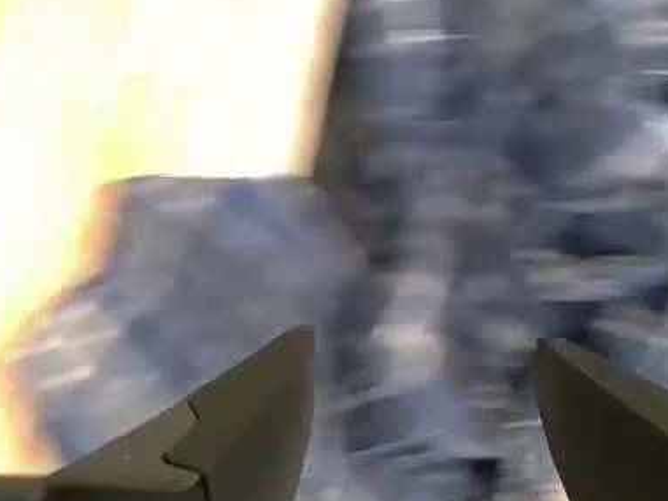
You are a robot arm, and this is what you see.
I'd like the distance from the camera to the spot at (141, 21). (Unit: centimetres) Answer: The spot at (141, 21) sits about 45.1 centimetres away.
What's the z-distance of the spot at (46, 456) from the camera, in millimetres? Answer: It's 352 millimetres away.
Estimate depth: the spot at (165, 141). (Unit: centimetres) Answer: About 44.2 centimetres from the camera.
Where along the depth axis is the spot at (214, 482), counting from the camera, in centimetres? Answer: That's 6.1 centimetres.
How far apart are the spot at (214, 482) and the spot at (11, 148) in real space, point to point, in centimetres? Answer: Roughly 38.8 centimetres.
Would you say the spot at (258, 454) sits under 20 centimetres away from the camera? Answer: Yep.
